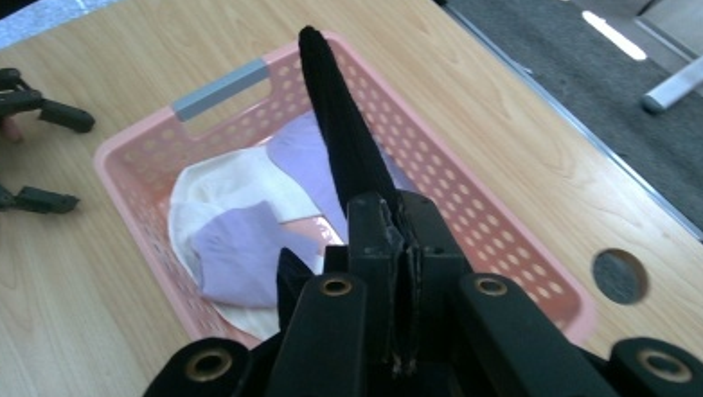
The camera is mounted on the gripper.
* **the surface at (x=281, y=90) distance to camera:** 34.0 centimeters.
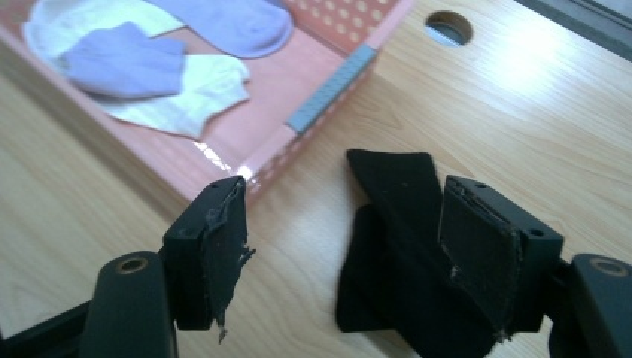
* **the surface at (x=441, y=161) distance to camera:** 27.4 centimeters.
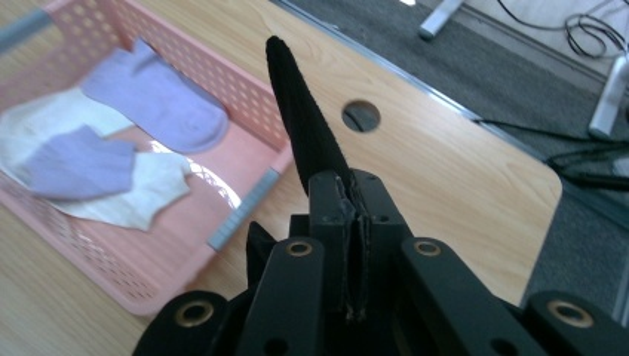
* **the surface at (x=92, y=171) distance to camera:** 32.6 centimeters.
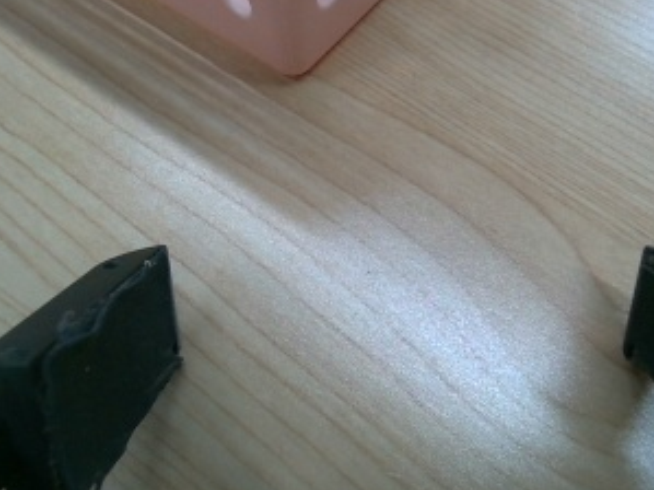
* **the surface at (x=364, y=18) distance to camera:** 12.8 centimeters.
